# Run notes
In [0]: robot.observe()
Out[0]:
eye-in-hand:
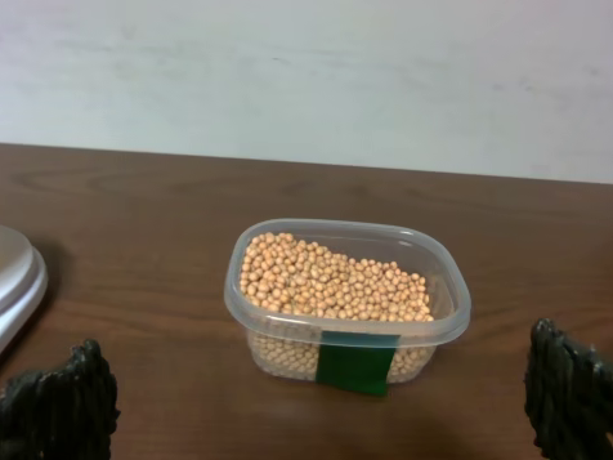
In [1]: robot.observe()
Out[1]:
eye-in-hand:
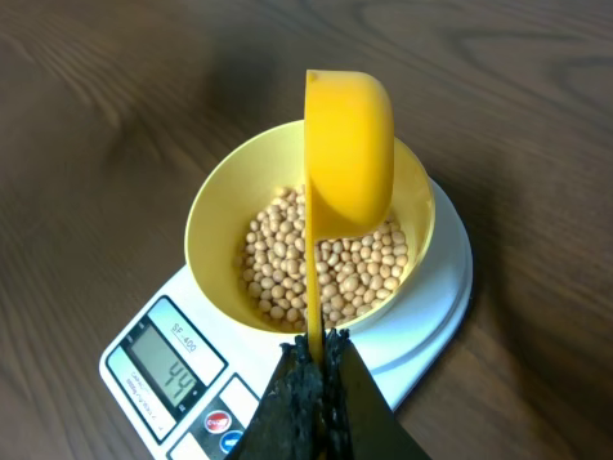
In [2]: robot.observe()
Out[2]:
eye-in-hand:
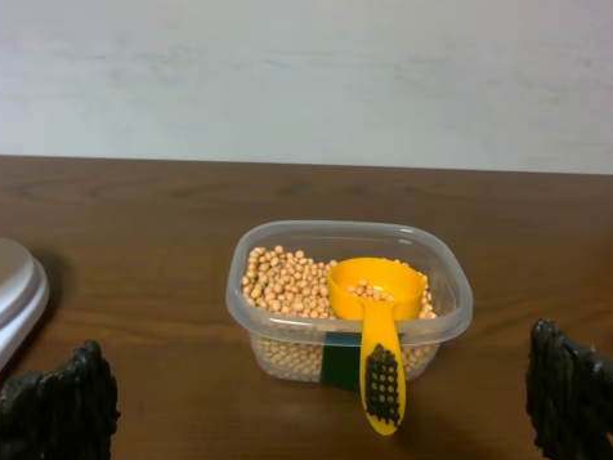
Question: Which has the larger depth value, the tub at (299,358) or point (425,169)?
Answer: point (425,169)

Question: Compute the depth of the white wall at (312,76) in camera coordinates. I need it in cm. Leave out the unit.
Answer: 56.0

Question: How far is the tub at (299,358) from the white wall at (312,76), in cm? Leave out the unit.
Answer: 41.0

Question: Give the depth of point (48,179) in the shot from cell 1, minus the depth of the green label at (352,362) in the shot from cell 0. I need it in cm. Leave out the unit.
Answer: 11.6

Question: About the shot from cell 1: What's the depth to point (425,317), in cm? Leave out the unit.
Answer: 20.6

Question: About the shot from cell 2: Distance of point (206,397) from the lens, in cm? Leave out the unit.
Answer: 28.0

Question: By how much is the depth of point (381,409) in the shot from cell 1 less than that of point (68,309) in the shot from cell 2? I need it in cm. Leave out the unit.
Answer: 27.8

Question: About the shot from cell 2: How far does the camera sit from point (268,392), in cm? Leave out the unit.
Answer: 28.6

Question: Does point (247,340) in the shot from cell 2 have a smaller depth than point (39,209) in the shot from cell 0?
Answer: Yes.

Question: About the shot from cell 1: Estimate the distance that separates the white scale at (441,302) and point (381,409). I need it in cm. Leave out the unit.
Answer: 15.4

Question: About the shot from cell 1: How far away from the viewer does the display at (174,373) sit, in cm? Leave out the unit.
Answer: 23.8

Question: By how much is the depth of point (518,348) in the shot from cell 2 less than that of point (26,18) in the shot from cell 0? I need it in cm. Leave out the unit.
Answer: 17.5

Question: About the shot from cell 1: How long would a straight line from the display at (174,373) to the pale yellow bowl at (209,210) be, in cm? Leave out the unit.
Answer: 9.6

